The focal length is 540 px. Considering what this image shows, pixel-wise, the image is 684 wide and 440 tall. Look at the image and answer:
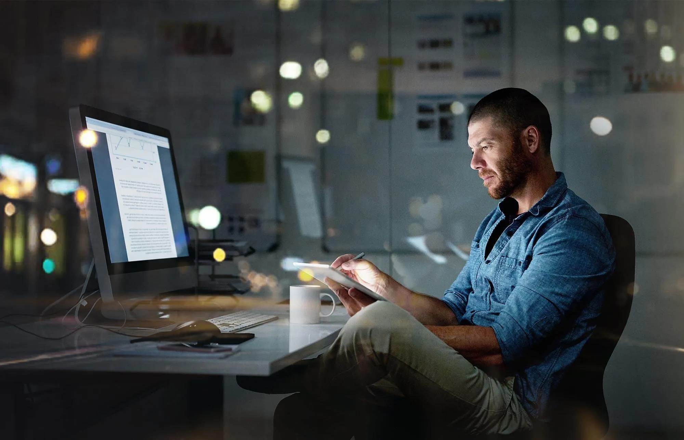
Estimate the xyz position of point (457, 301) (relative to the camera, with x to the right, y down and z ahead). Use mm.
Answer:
(359, 254, 1667)

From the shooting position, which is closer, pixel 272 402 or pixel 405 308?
pixel 405 308

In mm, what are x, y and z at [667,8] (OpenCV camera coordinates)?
(1383, -898, 2287)

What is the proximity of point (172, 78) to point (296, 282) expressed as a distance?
1.11 metres

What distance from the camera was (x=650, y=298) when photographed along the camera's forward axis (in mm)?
2236

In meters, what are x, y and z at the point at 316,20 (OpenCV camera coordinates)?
(-0.11, -0.89, 2.41)

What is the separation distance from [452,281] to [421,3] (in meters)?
1.23

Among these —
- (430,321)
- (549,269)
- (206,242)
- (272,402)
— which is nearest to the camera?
(549,269)

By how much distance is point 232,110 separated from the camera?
96.7 inches

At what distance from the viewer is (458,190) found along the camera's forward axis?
7.72 feet

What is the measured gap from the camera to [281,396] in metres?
2.39

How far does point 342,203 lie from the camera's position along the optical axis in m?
2.39

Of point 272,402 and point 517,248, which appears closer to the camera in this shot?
point 517,248

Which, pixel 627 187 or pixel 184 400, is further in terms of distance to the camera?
pixel 627 187

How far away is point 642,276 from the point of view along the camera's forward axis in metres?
2.24

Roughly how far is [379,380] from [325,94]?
4.62 feet

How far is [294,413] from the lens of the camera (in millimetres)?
1208

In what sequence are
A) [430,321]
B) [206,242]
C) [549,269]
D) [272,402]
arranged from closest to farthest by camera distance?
[549,269] < [430,321] < [206,242] < [272,402]

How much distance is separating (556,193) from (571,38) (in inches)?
49.4

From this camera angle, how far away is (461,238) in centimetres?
234

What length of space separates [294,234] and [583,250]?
55.8 inches

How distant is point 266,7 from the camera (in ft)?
7.99

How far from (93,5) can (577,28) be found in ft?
7.21
